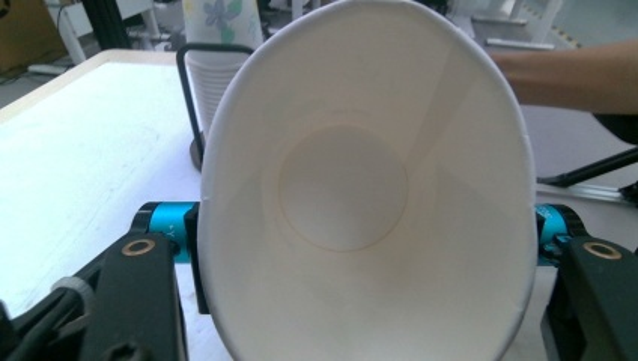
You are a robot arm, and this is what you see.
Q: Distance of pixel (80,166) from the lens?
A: 340 mm
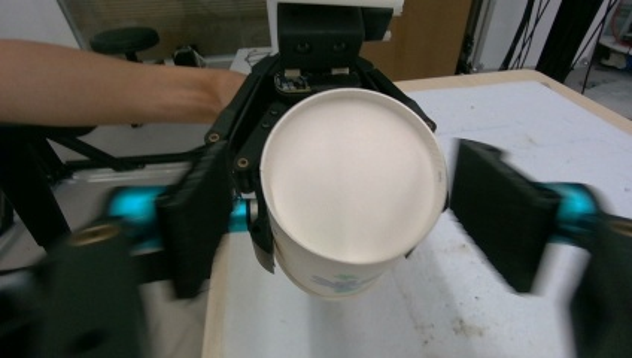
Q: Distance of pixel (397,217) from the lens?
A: 93 mm
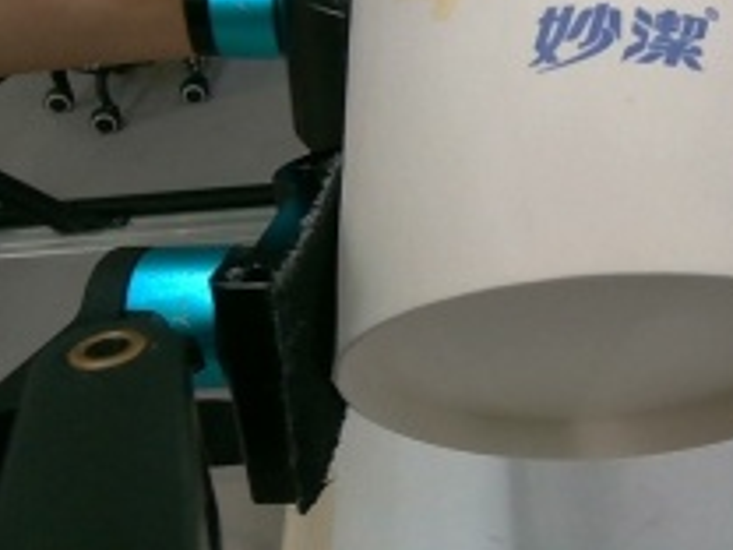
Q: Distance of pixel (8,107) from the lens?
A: 2317 mm
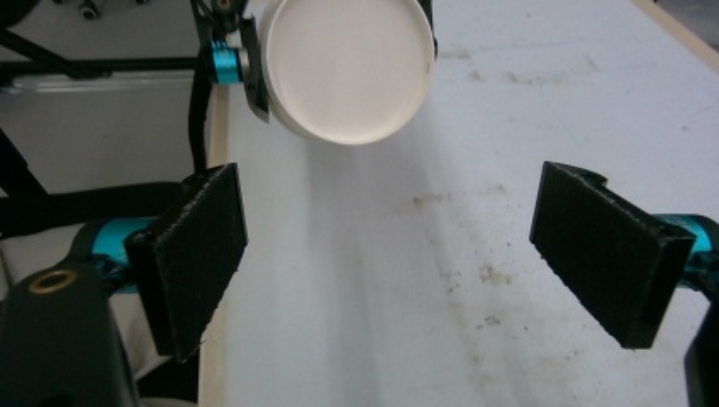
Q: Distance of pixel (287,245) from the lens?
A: 255 mm
